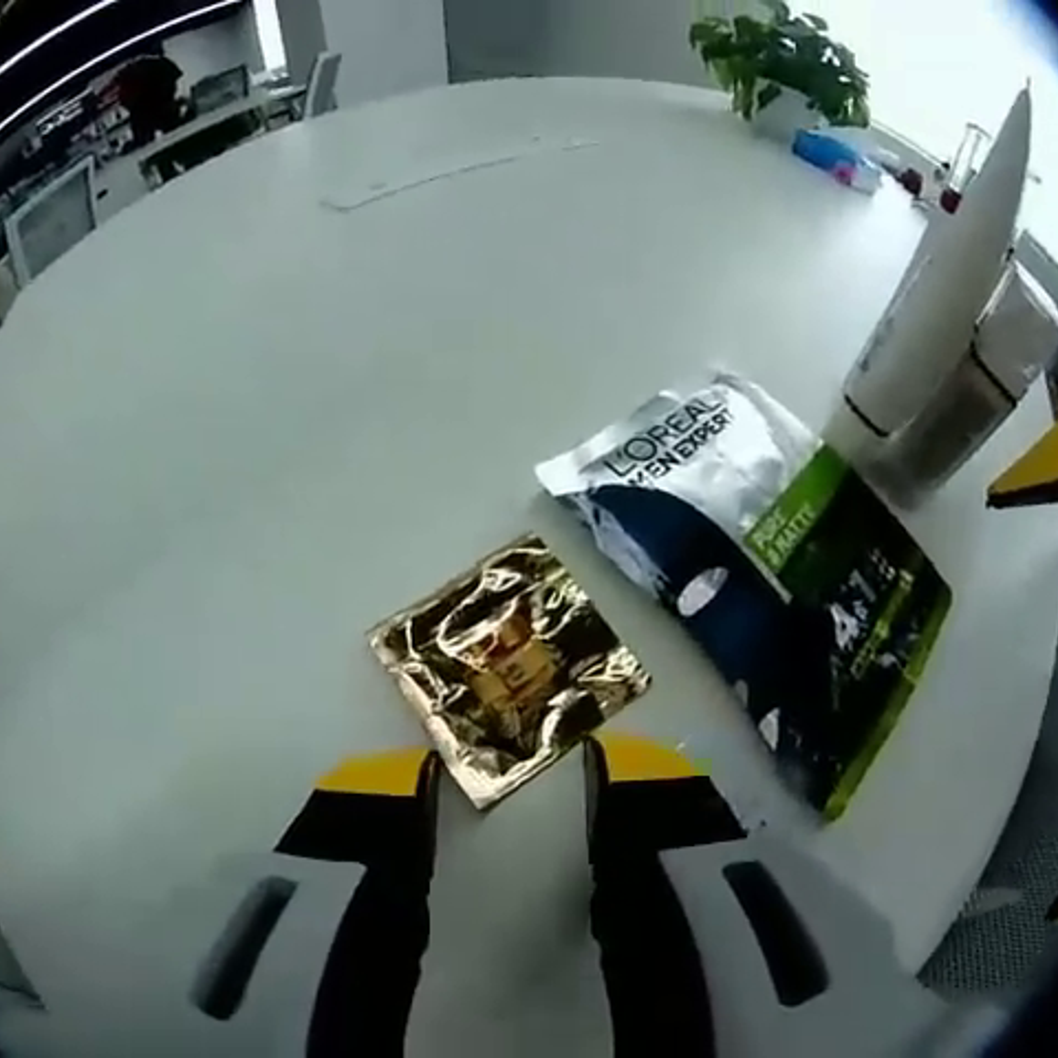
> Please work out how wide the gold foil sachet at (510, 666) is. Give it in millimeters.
62 millimeters
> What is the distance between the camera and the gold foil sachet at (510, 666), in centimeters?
13 centimeters, roughly.
